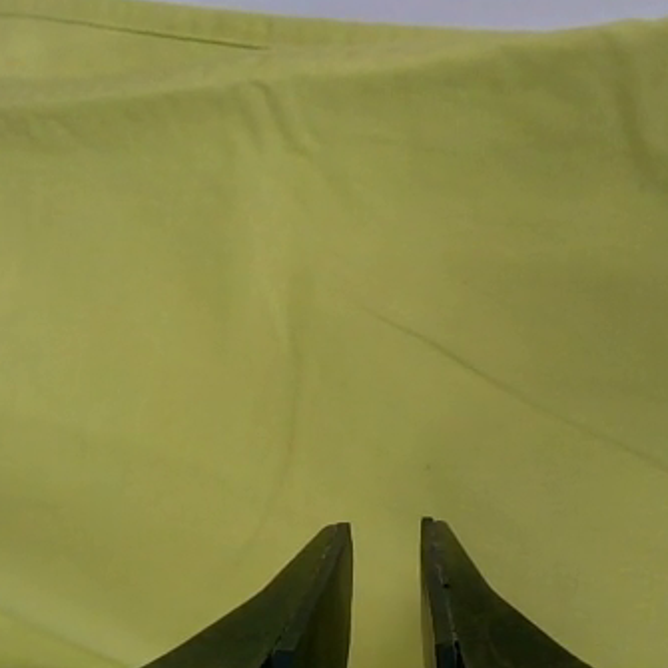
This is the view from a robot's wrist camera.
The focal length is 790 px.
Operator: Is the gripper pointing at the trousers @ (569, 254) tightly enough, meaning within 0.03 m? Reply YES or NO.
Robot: NO
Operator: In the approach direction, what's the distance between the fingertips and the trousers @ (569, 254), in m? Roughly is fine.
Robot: 0.07
